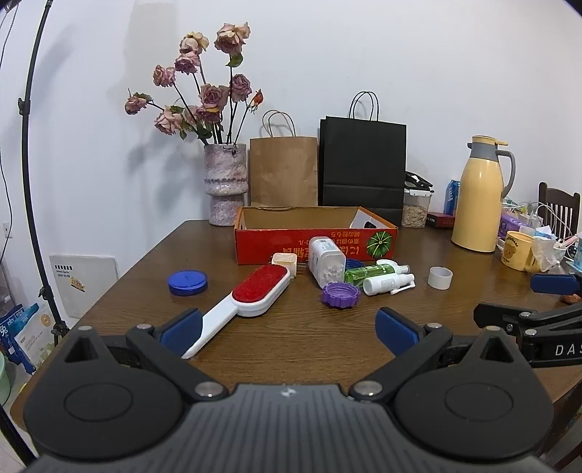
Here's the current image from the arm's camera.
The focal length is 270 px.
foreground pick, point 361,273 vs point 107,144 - Point 361,273
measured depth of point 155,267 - 49 cm
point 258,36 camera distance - 70 cm
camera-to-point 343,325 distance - 34 cm
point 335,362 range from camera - 27 cm
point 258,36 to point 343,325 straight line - 88 cm
